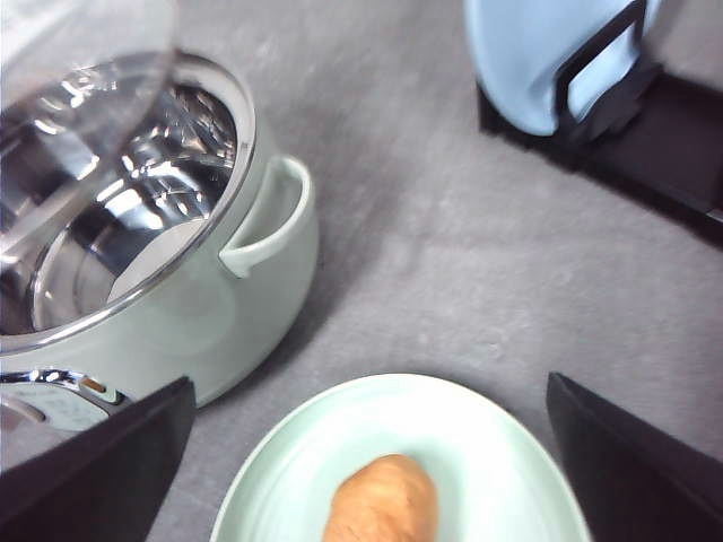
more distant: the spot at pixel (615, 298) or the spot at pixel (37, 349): the spot at pixel (615, 298)
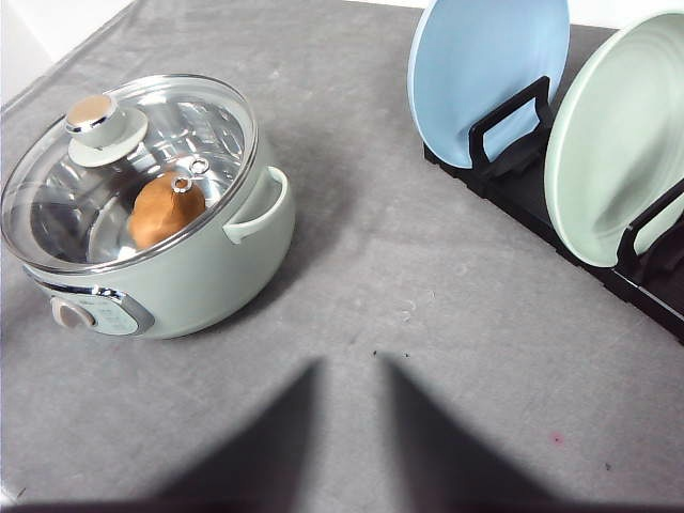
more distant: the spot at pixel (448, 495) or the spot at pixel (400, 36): the spot at pixel (400, 36)
